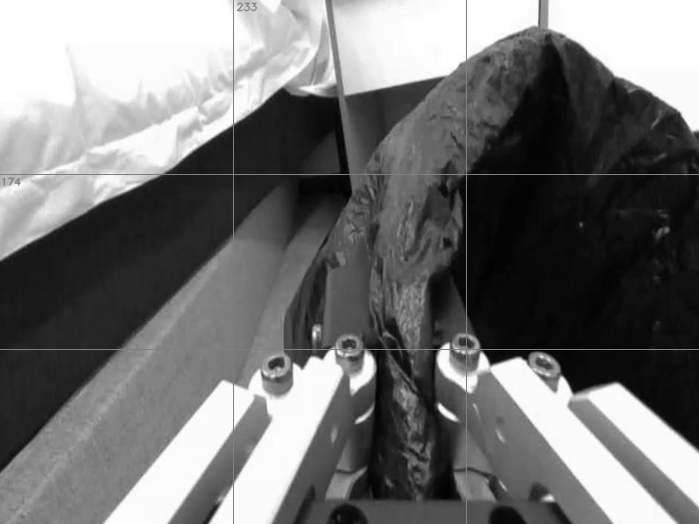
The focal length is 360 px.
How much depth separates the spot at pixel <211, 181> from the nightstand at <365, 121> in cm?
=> 37.1
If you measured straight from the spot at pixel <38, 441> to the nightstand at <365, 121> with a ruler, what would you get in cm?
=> 74.4
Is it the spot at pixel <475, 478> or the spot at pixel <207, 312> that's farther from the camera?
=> spot at pixel <207, 312>
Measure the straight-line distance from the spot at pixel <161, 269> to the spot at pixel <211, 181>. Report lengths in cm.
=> 12.3
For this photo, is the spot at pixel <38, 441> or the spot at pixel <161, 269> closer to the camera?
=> spot at pixel <38, 441>
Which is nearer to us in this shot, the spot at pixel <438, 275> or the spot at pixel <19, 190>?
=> spot at pixel <438, 275>
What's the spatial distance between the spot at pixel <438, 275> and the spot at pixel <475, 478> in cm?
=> 4.2
